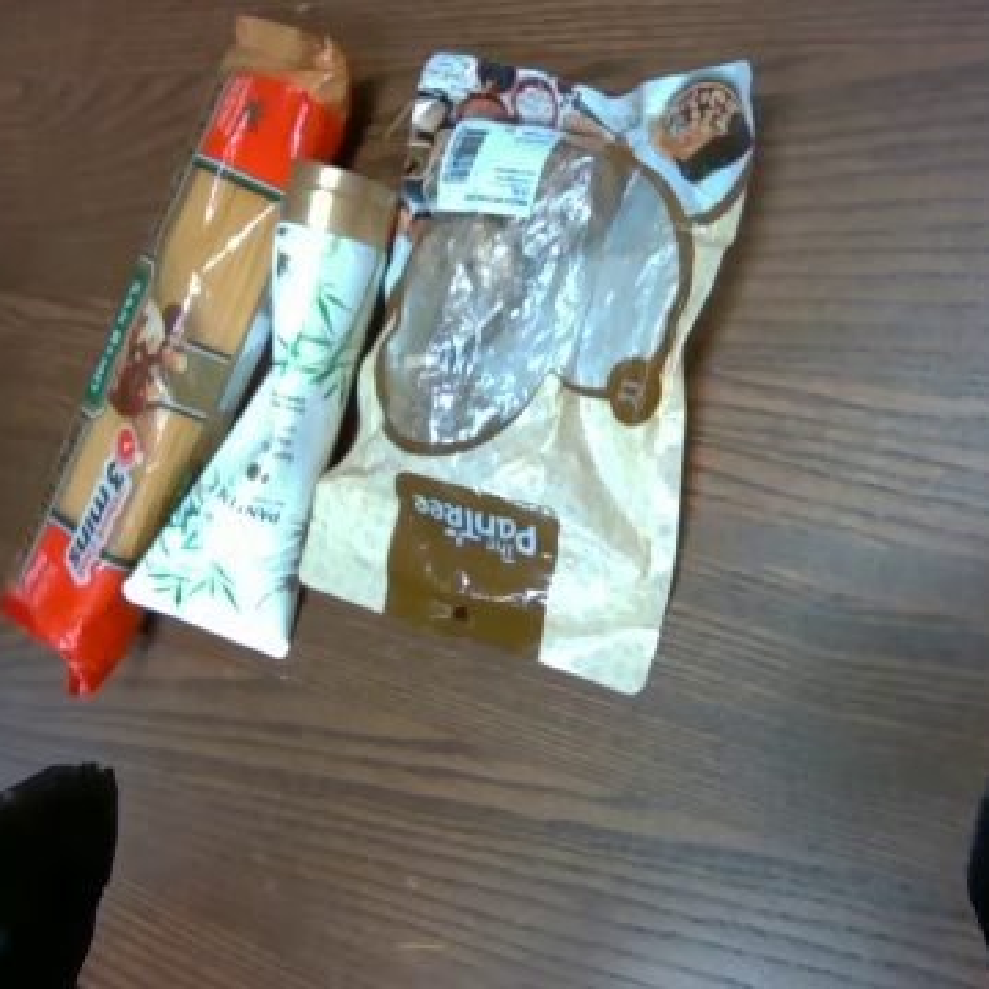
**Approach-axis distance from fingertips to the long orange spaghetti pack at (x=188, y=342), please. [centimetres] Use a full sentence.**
Looking down the gripper's axis, the fingertips are behind the long orange spaghetti pack at (x=188, y=342) by 27.9 centimetres.

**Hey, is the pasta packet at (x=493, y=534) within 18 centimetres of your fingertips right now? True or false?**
False

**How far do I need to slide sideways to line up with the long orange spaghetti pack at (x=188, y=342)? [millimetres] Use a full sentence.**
Centering the tool tip on the long orange spaghetti pack at (x=188, y=342) calls for a sideways translation of 142 millimetres to the left.

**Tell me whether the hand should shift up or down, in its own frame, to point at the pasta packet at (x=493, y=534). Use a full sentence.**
For pointing at the pasta packet at (x=493, y=534), the required vertical shift in the gripper's frame is down.

